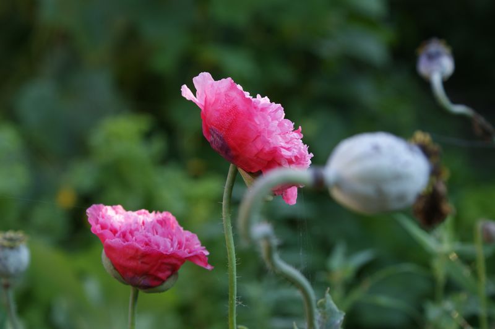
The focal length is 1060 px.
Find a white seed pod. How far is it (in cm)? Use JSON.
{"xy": [377, 173], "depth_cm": 42.1}
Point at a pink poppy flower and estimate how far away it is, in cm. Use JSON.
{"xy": [249, 129], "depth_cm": 54.3}
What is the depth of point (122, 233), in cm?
53.6
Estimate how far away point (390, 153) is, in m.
0.42
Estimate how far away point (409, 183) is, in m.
0.42
